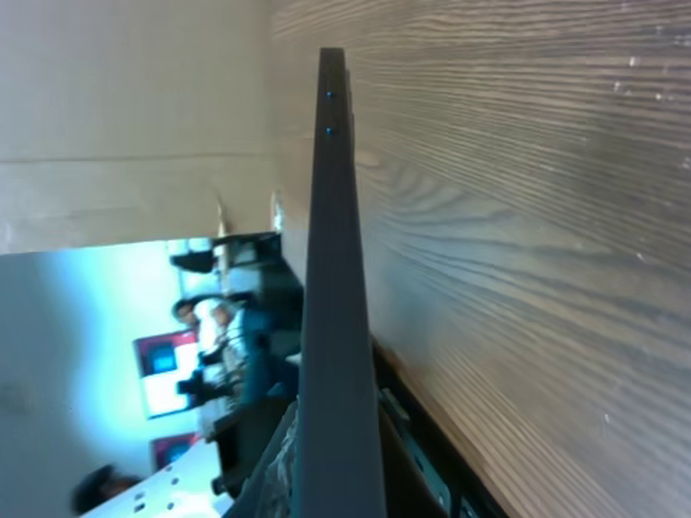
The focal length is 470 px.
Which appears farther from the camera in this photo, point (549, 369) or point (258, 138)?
point (258, 138)

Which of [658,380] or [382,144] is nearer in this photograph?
[658,380]

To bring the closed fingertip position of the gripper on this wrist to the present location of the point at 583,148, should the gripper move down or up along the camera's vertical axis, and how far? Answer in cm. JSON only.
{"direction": "up", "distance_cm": 8.7}

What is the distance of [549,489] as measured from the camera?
269 mm

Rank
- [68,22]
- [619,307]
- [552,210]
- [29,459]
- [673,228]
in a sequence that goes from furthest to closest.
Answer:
[29,459] > [68,22] > [552,210] > [619,307] > [673,228]

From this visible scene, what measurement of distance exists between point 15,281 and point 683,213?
12.718ft

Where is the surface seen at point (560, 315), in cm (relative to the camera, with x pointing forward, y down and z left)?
(24.5, 3.0, -11.4)

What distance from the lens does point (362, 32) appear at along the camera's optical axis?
0.442 meters

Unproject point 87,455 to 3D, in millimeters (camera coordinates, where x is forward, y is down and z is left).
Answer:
(3605, 1517, 1993)

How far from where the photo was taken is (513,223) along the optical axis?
27.3cm

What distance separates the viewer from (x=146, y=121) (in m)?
0.760

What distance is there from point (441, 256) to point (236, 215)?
0.615 meters

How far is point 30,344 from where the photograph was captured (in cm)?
333.5

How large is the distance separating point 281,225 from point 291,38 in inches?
13.20

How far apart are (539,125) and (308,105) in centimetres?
43.8

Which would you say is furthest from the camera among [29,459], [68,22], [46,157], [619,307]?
[29,459]

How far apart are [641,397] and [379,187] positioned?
0.292 meters

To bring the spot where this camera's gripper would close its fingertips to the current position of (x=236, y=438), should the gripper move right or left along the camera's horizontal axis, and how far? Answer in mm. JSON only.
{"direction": "left", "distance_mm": 85}

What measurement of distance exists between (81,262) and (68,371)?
32.76 inches

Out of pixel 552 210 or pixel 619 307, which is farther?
pixel 552 210

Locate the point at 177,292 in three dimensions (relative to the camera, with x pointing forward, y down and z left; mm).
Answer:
(3597, 260, 1286)

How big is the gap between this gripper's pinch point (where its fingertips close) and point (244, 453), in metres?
0.292

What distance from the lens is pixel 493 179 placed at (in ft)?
0.936

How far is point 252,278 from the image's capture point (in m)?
3.618

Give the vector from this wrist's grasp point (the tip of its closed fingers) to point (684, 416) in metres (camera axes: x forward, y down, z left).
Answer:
(0.092, 0.030, -0.137)

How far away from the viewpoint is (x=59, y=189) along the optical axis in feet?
2.403

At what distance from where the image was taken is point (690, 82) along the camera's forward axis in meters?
0.169
